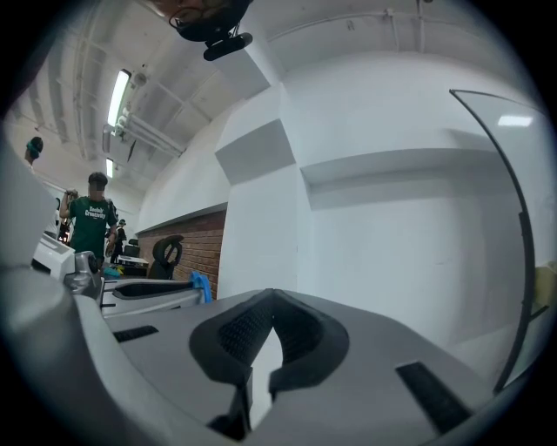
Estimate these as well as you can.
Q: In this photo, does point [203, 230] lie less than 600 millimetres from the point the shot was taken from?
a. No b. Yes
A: a
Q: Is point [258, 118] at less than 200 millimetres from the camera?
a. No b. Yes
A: a
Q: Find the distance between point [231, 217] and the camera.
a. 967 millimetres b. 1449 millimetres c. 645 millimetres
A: c
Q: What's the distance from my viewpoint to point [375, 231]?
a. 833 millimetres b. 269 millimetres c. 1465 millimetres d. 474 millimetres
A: d
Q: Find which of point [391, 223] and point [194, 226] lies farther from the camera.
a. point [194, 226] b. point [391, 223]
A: a
